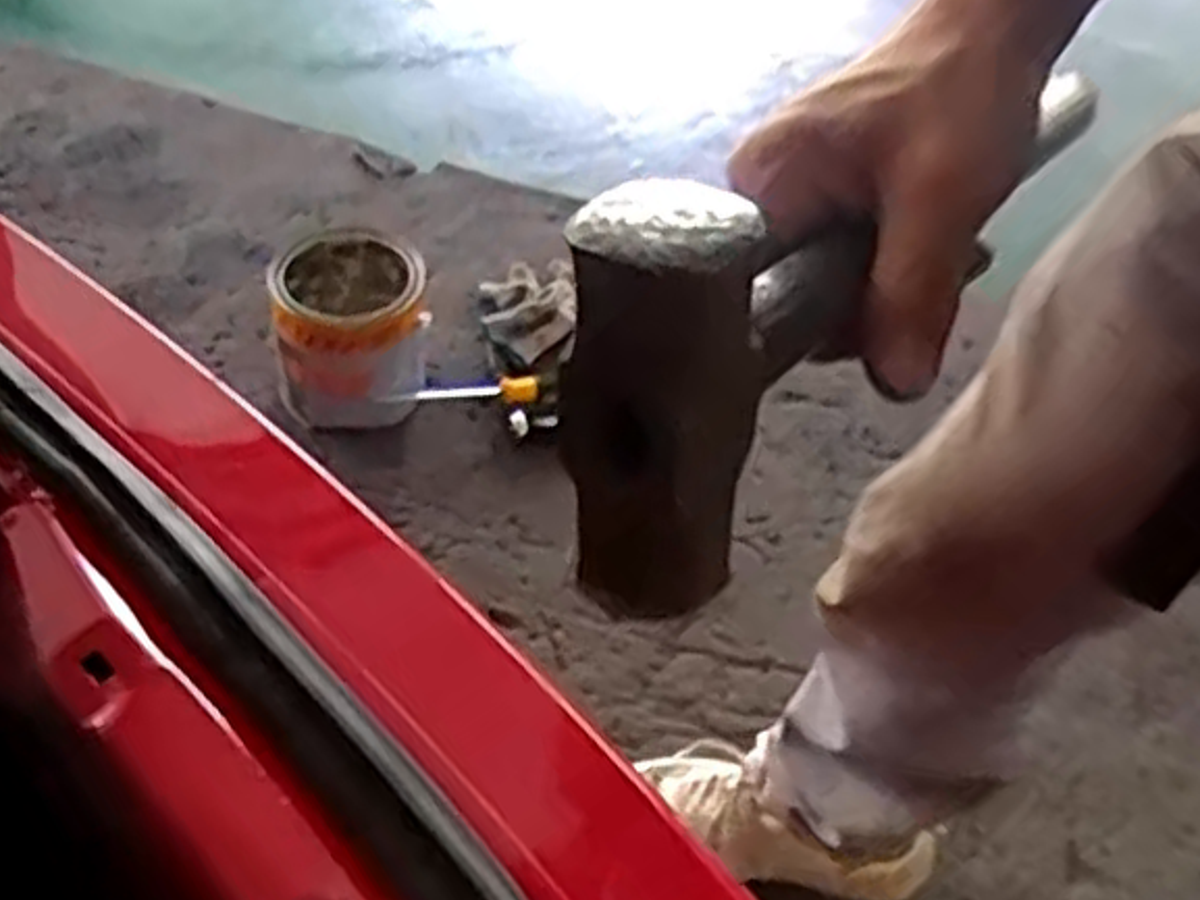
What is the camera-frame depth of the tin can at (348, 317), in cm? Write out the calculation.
Edge pixels: (346, 227), (346, 430)
Physical span parallel to the image plane ≈ 21.7 cm
Span in the image = 430 - 227 = 203 px
Focal length ≈ 1250 px
Depth = focal length · physical span / span in the image = 1250 · 21.7 / 203 = 133.6 cm
